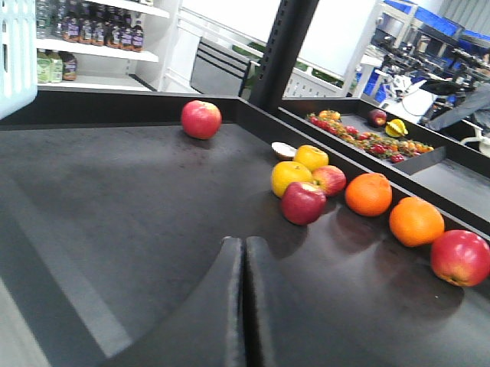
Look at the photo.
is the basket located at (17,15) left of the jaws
Yes

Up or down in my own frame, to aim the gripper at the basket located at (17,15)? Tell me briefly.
You'd move up.

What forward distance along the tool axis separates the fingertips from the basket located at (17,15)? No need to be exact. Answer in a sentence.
The gripper's remaining advance to be level with the basket located at (17,15) is 28 centimetres.

